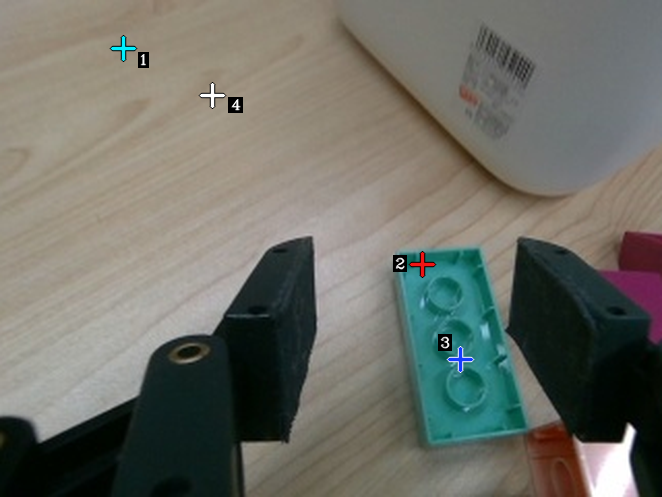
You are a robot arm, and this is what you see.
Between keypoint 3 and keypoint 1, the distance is 0.209 m.
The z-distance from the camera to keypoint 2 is 0.162 m.
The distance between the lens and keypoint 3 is 0.143 m.
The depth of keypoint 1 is 0.224 m.
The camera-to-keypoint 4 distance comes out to 0.210 m.
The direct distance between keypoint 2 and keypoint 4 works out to 0.125 m.
